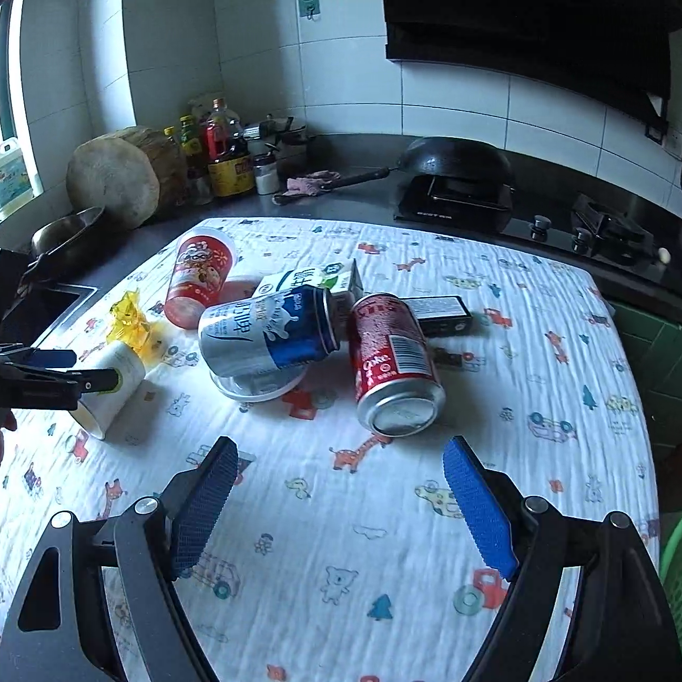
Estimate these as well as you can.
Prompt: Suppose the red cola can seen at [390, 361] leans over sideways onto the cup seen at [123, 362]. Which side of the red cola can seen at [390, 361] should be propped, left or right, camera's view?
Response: Left

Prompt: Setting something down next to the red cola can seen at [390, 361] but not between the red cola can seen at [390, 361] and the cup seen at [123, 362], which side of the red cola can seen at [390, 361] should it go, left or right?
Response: Right

